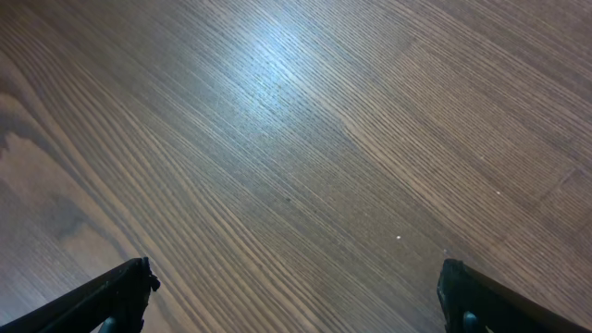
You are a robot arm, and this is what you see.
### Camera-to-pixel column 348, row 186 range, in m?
The camera is 0.263m from pixel column 348, row 186.

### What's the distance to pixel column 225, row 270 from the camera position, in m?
About 0.278m from the camera.

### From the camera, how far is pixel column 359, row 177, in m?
Close to 0.262m.

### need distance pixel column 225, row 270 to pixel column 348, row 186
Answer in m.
Roughly 0.137m.

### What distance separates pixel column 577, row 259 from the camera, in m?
Pixel column 577, row 259 sits about 0.235m away.

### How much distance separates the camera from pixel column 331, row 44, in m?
Depth: 0.271m.

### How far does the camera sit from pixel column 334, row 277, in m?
Maybe 0.262m.

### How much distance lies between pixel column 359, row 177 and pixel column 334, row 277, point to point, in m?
Estimated: 0.090m.

